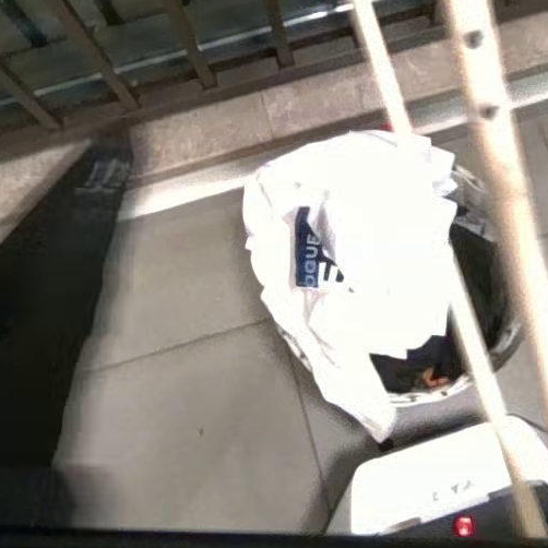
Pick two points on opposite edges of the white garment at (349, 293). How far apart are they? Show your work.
Physical size: about 39.2 cm
Endpoints: (349, 133), (349, 413)
Apparent size = 413 - 133 = 280 px
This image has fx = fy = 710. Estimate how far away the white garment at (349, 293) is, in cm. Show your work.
Depth = focal length * physical size / apparent size = 710 * 39.2 / 280 = 99.4 cm
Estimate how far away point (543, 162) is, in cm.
143.2
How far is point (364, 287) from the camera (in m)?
0.971
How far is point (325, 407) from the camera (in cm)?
132.0
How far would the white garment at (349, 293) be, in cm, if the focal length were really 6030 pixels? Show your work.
Depth = focal length * physical size / apparent size = 6030 * 39.2 / 280 = 844.2 cm
